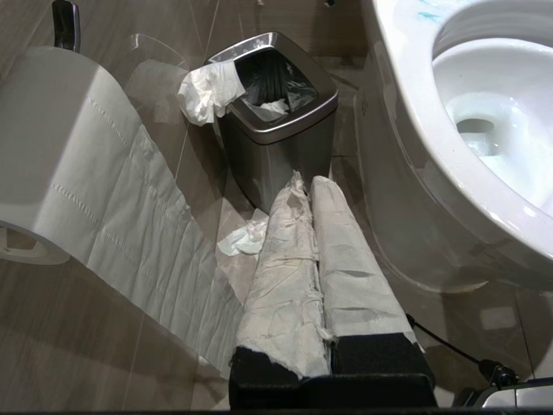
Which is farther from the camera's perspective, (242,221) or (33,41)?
(242,221)

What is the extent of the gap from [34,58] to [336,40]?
1020 millimetres

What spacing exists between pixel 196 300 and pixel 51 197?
23.6cm

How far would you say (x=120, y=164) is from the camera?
21.9 cm

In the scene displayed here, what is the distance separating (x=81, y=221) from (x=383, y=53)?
17.90 inches

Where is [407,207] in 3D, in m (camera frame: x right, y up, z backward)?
(0.227, -0.001, -0.649)

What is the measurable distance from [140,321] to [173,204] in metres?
0.23

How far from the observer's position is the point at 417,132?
42.1 centimetres

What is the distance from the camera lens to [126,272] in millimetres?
233

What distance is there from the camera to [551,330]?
687 millimetres

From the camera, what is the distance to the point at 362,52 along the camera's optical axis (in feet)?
3.61

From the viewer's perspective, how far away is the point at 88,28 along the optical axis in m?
0.34

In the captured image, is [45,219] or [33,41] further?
[33,41]

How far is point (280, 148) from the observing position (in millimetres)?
628

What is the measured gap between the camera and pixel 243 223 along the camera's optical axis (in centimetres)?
86.5

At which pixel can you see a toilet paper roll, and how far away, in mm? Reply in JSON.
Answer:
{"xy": [36, 150], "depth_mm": 169}

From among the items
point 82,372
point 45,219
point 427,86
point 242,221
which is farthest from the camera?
point 242,221

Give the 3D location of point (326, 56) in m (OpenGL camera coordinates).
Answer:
(0.149, 0.456, -1.134)
